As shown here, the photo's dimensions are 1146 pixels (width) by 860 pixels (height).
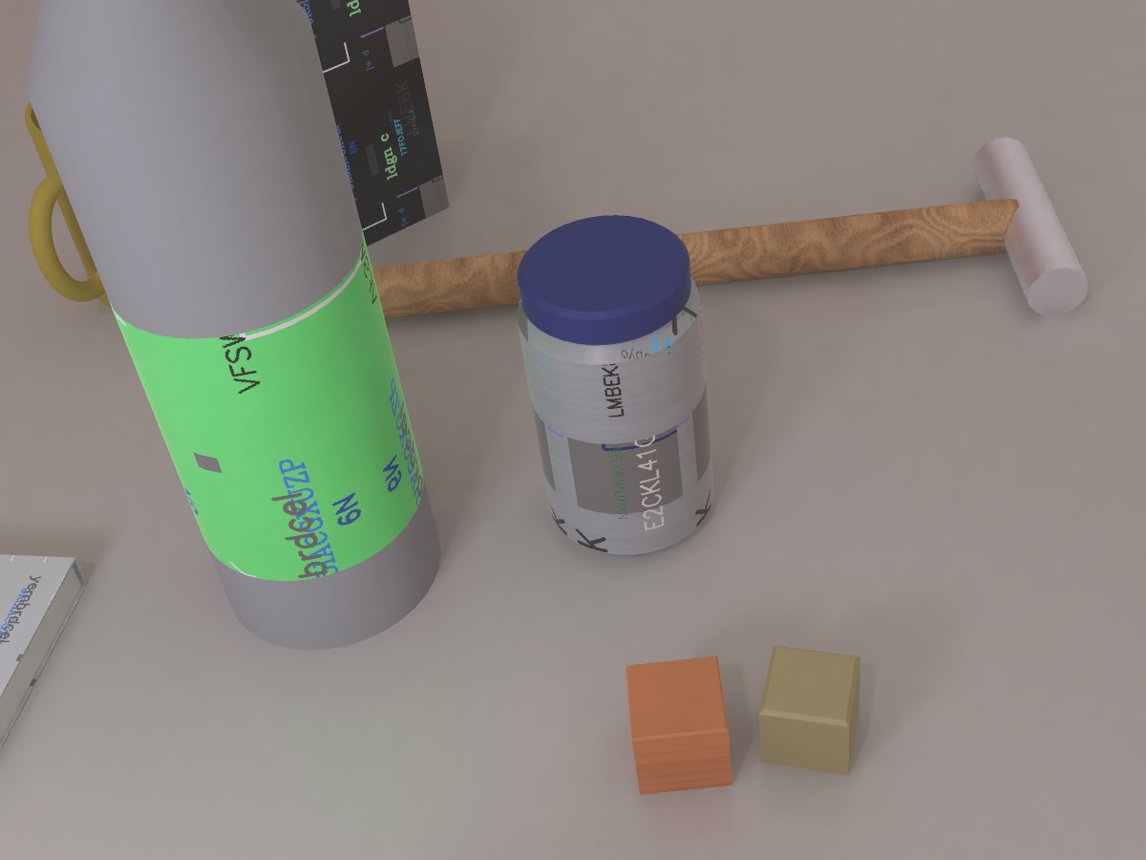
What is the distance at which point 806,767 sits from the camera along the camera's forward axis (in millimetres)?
518

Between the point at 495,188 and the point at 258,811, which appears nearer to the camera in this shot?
the point at 258,811

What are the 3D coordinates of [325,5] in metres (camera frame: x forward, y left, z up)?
(0.702, 0.115, 0.197)

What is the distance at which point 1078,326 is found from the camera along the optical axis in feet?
2.220

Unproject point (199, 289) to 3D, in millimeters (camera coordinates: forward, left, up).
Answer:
(470, 116, 44)

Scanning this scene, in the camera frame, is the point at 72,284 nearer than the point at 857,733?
No

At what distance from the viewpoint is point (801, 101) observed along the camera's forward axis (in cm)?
84.6

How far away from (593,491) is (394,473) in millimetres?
76

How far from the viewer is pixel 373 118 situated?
75.0cm

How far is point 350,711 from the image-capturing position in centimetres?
56.2

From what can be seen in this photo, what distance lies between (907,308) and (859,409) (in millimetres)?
74

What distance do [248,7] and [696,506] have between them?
26.1 cm

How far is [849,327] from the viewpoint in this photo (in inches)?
27.34

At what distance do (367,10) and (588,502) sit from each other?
0.929 ft

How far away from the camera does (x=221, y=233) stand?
0.458 metres

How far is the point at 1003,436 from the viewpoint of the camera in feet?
2.068

